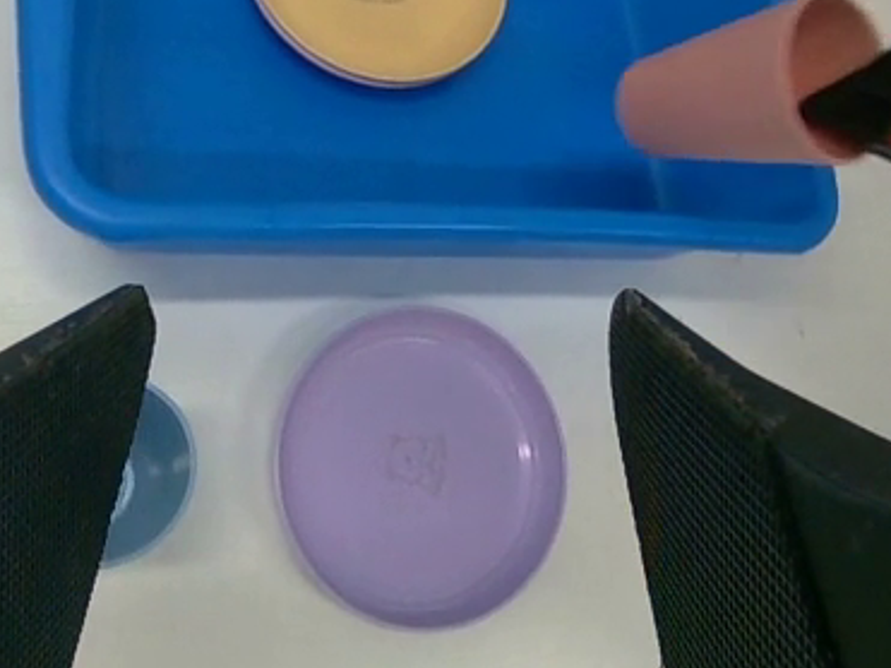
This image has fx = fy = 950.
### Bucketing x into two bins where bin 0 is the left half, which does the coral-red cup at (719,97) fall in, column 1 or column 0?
column 1

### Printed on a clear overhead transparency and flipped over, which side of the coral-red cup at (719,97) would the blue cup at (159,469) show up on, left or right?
right

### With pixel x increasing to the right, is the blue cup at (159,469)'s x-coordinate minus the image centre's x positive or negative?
negative

